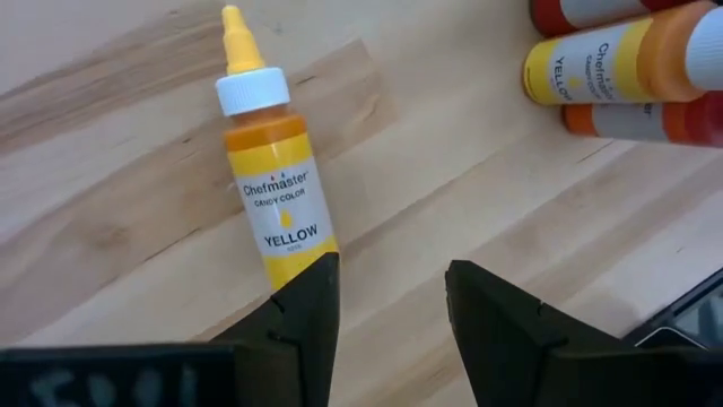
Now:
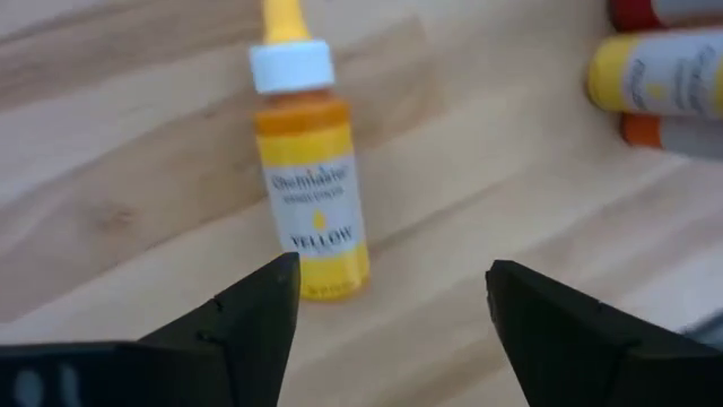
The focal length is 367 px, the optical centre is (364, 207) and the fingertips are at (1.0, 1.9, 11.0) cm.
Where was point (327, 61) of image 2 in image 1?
[281, 83]
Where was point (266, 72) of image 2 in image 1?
[230, 97]
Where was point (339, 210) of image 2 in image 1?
[303, 208]
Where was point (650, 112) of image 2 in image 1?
[577, 102]
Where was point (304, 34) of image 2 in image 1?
[261, 63]
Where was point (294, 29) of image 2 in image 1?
[251, 61]
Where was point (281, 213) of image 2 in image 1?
[254, 217]
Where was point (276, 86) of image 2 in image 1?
[239, 107]
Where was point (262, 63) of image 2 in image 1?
[226, 90]
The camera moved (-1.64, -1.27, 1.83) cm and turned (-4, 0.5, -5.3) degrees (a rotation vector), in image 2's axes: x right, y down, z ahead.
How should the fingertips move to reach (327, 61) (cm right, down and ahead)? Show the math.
In image 1: (281, 83)
Lens distortion: small
Corrected for the turn = (281, 83) rotated by (4, -0.5, 5.3) degrees = (289, 46)
Shift in x = 289 − 327 = -38 px
Pixels from centre = 289 − 364 = -75 px
Depth = (focal length × move right − pixels from centre × move ahead) / shift = (367 × (-1.64) − (-75) × 1.83) / (-38) = (-601.88 − (-137.25)) / (-38) = -464.63 / (-38) = 12.2 cm
Right of the camera = (x − centre x) × depth / focal length = (327 − 364) × 12.2 / 367 = -1.2 cm
Down from the camera = (y − centre y) × depth / focal length = (61 − 207) × 12.2 / 367 = -4.9 cm
From the fingertips = (right, down, depth) − fingertips = (-1.2, -4.9, 12.2) − (1.0, 1.9, 11.0) = (-2.2, -6.8, 1.2) cm
Between the fingers? no
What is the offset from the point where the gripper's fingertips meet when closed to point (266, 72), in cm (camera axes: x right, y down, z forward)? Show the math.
In image 1: (230, 97)
Lens distortion: small
Corrected for the turn = (230, 97) rotated by (4, -0.5, 5.3) degrees = (235, 56)
Shift in x = 235 − 266 = -31 px
Pixels from centre = 235 − 364 = -129 px
Depth = (focal length × move right − pixels from centre × move ahead) / shift = (367 × (-1.64) − (-129) × 1.83) / (-31) = (-601.88 − (-236.07)) / (-31) = -365.81 / (-31) = 11.8 cm
Right of the camera = (x − centre x) × depth / focal length = (266 − 364) × 11.8 / 367 = -3.2 cm
Down from the camera = (y − centre y) × depth / focal length = (72 − 207) × 11.8 / 367 = -4.3 cm
From the fingertips = (right, down, depth) − fingertips = (-3.2, -4.3, 11.8) − (1.0, 1.9, 11.0) = (-4.2, -6.2, 0.8) cm
Between the fingers? no
